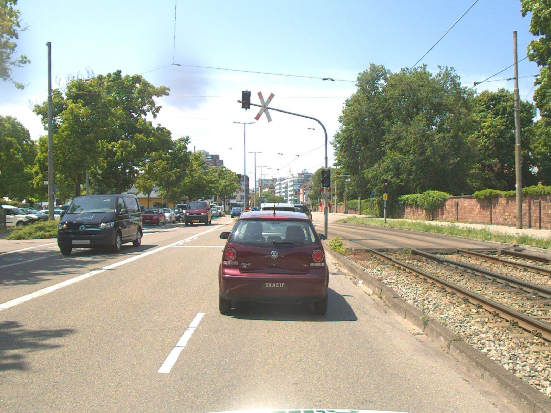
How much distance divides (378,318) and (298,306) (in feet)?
4.01

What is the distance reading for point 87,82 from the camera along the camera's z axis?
35.6 metres

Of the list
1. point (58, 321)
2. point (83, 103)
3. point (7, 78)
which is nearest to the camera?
point (58, 321)

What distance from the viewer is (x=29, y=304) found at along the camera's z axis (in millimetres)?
8669

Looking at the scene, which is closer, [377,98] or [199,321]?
[199,321]

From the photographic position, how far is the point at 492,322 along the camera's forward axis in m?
7.49

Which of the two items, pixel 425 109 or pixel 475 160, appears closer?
pixel 425 109

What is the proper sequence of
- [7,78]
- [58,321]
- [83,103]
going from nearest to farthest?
[58,321] → [7,78] → [83,103]

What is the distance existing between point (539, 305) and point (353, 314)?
321 cm

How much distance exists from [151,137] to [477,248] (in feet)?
116

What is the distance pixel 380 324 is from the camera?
7.49 meters

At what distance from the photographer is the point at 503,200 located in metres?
35.2

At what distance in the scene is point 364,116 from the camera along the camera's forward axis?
6588 centimetres

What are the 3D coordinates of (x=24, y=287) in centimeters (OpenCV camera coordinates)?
(-478, 147, 1070)

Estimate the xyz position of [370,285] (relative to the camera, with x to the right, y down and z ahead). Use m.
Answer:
(1.93, 1.53, 11.21)

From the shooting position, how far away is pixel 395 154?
207 feet

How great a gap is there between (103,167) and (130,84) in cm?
752

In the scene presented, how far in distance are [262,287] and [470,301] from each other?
3.89 metres

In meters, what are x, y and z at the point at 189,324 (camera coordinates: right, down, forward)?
(-1.13, 1.47, 7.34)

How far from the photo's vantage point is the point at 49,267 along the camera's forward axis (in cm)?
1418

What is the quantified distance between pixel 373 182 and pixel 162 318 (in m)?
58.5

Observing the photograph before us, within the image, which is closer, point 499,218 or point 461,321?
point 461,321

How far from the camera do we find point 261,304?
25.5 feet
